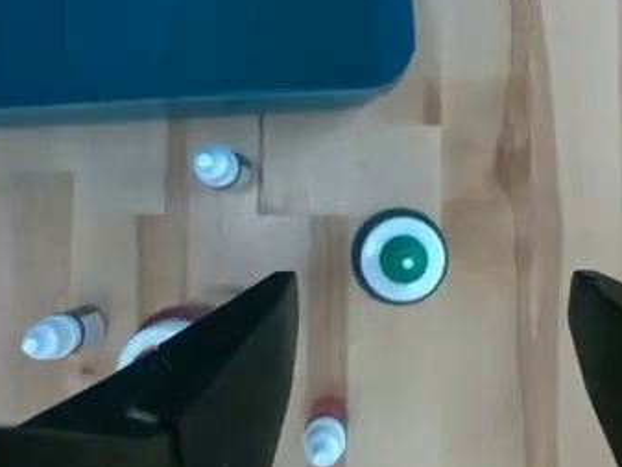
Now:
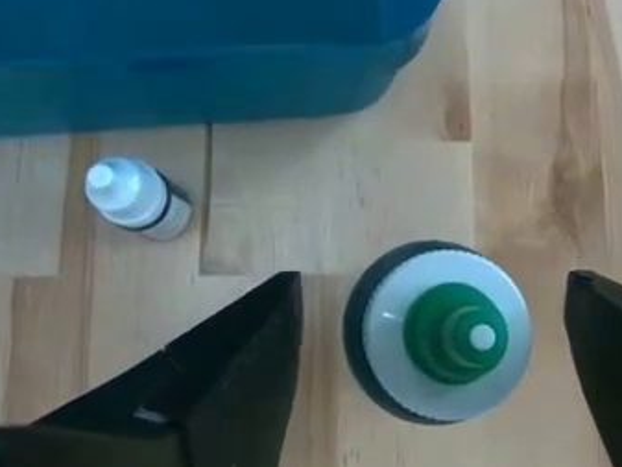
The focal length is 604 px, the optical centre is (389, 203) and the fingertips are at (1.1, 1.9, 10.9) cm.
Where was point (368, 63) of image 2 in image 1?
[366, 94]
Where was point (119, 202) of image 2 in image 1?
[213, 174]
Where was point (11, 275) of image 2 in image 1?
[135, 214]
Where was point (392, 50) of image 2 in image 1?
[381, 88]
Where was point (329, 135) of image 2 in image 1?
[343, 121]
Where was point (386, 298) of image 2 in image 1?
[374, 240]
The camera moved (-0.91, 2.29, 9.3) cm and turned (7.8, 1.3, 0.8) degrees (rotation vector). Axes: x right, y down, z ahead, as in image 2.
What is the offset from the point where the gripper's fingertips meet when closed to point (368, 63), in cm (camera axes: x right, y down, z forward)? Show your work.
In image 1: (366, 94)
Lens distortion: small
Corrected for the turn = (366, 94) rotated by (-7.8, -1.3, -0.8) degrees = (352, 178)
Disparity in y = 178 − 63 = 115 px
Pixels from centre = 178 − 203 = -25 px
Depth = (focal length × move down − pixels from centre × move ahead) ÷ disparity = (604 × 2.29 − (-25) × 9.3) ÷ 115 = (1383.16 − (-232.5)) ÷ 115 = 1615.66 ÷ 115 = 14.0 cm
Right of the camera = (x − centre x) × depth ÷ focal length = (368 − 389) × 14.0 ÷ 604 = -0.5 cm
Down from the camera = (y − centre y) × depth ÷ focal length = (63 − 203) × 14.0 ÷ 604 = -3.2 cm
Offset = (right, down, depth) − fingertips = (-0.5, -3.2, 14.0) − (1.1, 1.9, 10.9) = (-1.6, -5.1, 3.1) cm
If I closed now, would that point be between the fingertips? no
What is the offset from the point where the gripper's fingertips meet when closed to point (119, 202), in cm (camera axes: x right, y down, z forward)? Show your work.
In image 1: (213, 174)
Lens distortion: small
Corrected for the turn = (213, 174) rotated by (-7.8, -1.3, -0.8) degrees = (198, 259)
Disparity in x = 198 − 119 = 79 px
Pixels from centre = 198 − 389 = -191 px
Depth = (focal length × move right − pixels from centre × move ahead) ÷ disparity = (604 × (-0.91) − (-191) × 9.3) ÷ 79 = (-549.64 − (-1776.3)) ÷ 79 = 1226.66 ÷ 79 = 15.5 cm
Right of the camera = (x − centre x) × depth ÷ focal length = (119 − 389) × 15.5 ÷ 604 = -6.9 cm
Down from the camera = (y − centre y) × depth ÷ focal length = (202 − 203) × 15.5 ÷ 604 = 0.0 cm
Offset = (right, down, depth) − fingertips = (-6.9, 0.0, 15.5) − (1.1, 1.9, 10.9) = (-8.0, -1.9, 4.6) cm
If I closed now, would that point be between the fingertips? no
